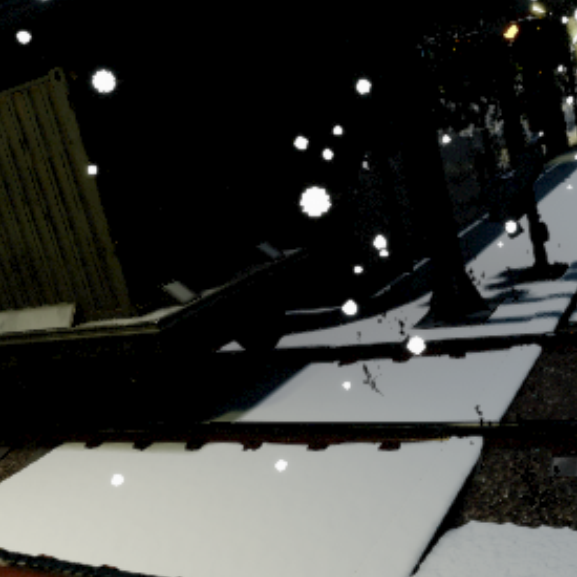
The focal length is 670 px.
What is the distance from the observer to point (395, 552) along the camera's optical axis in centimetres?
461

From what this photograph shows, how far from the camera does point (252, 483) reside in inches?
249

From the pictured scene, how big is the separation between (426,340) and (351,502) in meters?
3.12

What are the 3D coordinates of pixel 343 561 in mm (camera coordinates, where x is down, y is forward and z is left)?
(1884, 4785, -416)

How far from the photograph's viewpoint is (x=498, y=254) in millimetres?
12220

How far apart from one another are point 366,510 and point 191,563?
4.45 feet

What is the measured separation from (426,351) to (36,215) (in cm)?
477

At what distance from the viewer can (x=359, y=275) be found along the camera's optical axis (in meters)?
11.5

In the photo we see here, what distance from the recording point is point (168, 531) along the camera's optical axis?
594cm

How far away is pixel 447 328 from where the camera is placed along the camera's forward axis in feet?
29.5

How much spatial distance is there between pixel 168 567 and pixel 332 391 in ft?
9.95

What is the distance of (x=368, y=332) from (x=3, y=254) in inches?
188

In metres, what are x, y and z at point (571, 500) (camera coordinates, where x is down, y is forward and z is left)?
(1.58, 4.83, -2.13)

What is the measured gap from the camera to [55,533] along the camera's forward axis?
6546 millimetres

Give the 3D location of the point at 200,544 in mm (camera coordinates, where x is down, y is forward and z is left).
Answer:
(2003, 5610, 640)

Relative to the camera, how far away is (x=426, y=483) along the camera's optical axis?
17.5 ft

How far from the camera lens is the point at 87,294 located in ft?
26.0

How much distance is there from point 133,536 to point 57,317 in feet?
9.81
